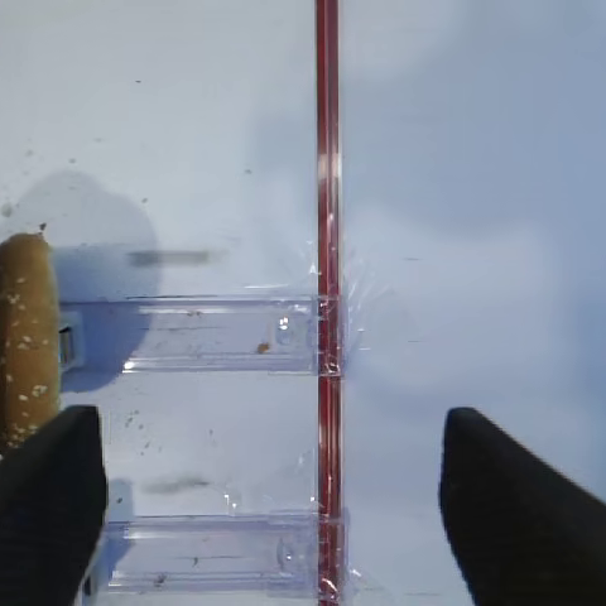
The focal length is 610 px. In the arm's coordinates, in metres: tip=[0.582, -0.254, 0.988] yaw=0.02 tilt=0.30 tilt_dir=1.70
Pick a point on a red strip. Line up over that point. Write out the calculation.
Red strip: at (330, 460)
Spot straight below the gripper: (282, 321)
Error right in the image ≈ 0.024 m
Error up in the image ≈ -0.067 m
Image right, in the arm's axes = (cos(yaw), sin(yaw)) = (cos(0.02), sin(0.02)) = (1.000, 0.020)
Image up, in the arm's axes = (-sin(yaw), cos(yaw)) = (-0.020, 1.000)
Move = error right × image right + error up × image up = 0.024 × (1.000, 0.020) + (-0.067) × (-0.020, 1.000) = (0.025, -0.067) m
Target = tip + move = (0.582, -0.254) + (0.025, -0.067) = (0.607, -0.321) m
Length of the move = √(0.025² + (-0.067)²) = 0.072 m
Already lined up (within 0.02 m)? 0.072 ≥ 0.02, so no
